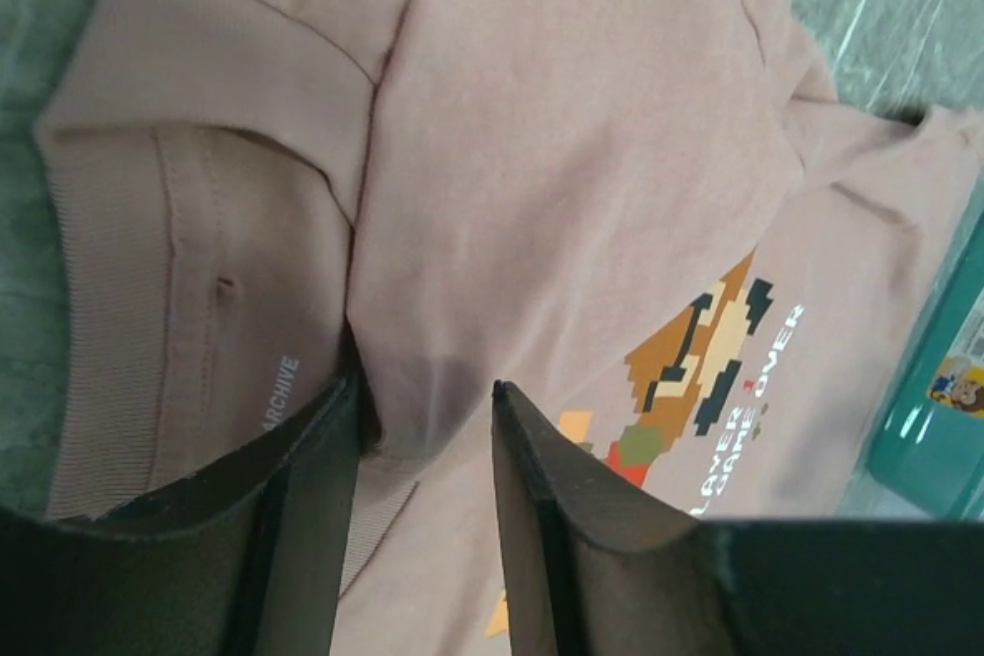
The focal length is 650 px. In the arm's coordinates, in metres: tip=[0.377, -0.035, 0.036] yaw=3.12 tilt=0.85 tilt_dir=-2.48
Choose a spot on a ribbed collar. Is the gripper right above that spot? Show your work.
Ribbed collar: at (108, 330)
Where the gripper would land: (393, 373)
Offset right in the image ≈ -0.059 m
Offset up in the image ≈ 0.026 m
Image right, in the arm's axes = (cos(yaw), sin(yaw)) = (cos(3.12), sin(3.12)) = (-1.000, 0.022)
Image up, in the arm's axes = (-sin(yaw), cos(yaw)) = (-0.022, -1.000)
Move = offset right · image right + offset up · image up = -0.059 · (-1.000, 0.022) + 0.026 · (-0.022, -1.000) = (0.058, -0.027) m
Goal = tip + move = (0.377, -0.035) + (0.058, -0.027) = (0.435, -0.062) m
Distance to move = √(0.058² + (-0.027)²) = 0.064 m
Lined up (within 0.02 m)? 0.064 ≥ 0.02, so no
